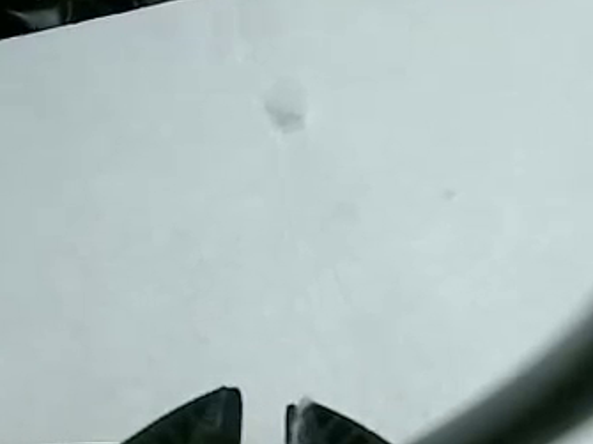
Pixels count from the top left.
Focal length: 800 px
Q1. Where along the depth axis is pixel column 351, row 92, counting from the camera? Give it in inches. Digits only.
A1. 14.9

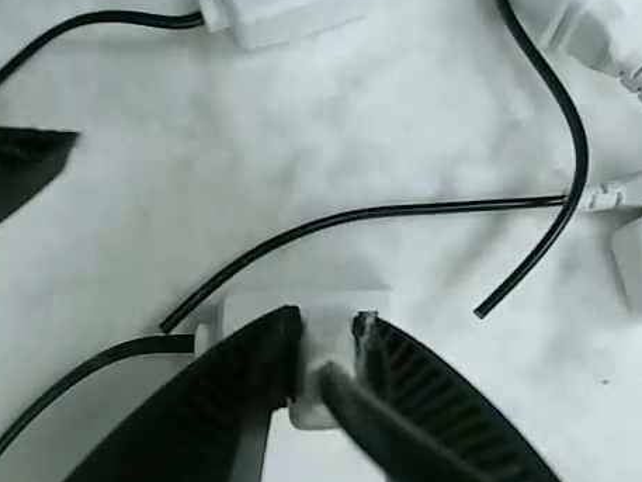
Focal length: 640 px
Q2. Where along the depth axis is pixel column 211, row 418, counting from the camera? Give it in inches. Digits only.
A2. 3.9

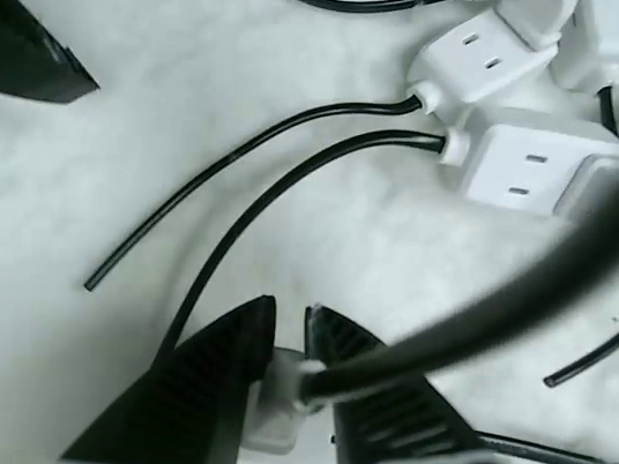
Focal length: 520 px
Q3. Where along the depth axis is pixel column 237, row 266, counting from the camera? Give it in inches. Digits only.
A3. 6.5

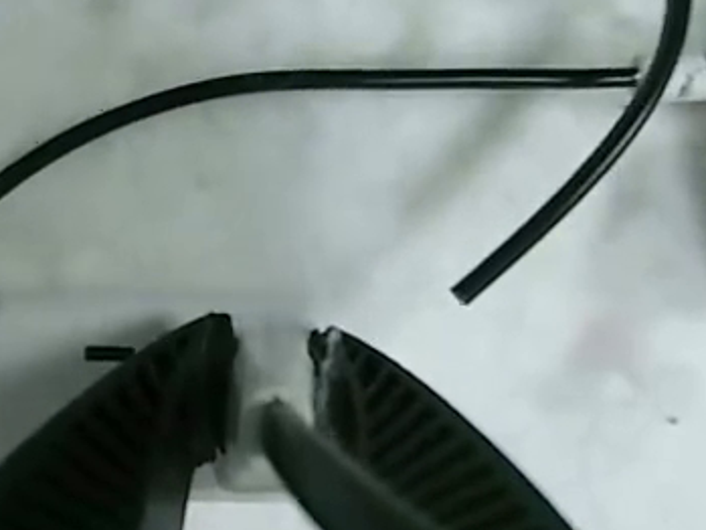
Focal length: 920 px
Q4. Where along the depth axis is the white plastic block at column 57, row 350, counting from the camera? Give it in inches. Digits only.
A4. 5.2

